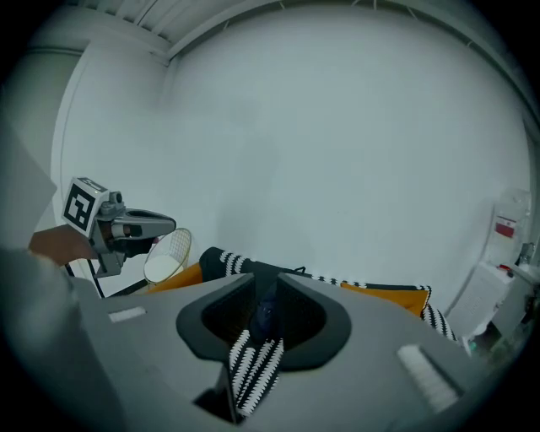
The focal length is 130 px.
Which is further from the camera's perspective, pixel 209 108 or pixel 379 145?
pixel 209 108

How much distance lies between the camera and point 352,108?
45.0 cm

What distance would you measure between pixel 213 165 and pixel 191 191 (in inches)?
11.39

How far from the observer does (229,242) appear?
81.6 centimetres

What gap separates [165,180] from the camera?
95.4cm

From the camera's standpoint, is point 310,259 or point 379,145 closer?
point 379,145

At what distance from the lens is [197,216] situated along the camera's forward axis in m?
0.87

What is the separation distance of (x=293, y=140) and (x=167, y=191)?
1.13m

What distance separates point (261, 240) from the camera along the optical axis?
74.9 cm

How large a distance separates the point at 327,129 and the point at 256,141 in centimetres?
37.9

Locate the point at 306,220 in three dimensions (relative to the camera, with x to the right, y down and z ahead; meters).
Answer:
(0.193, 0.037, 0.652)

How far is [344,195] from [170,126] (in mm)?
1499

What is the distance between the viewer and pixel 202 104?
714 millimetres

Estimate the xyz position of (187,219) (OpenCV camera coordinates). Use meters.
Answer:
(-0.654, 0.049, 0.913)

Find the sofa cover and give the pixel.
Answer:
[252, 368]

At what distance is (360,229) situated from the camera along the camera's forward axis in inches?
21.89

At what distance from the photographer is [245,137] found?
66.2cm
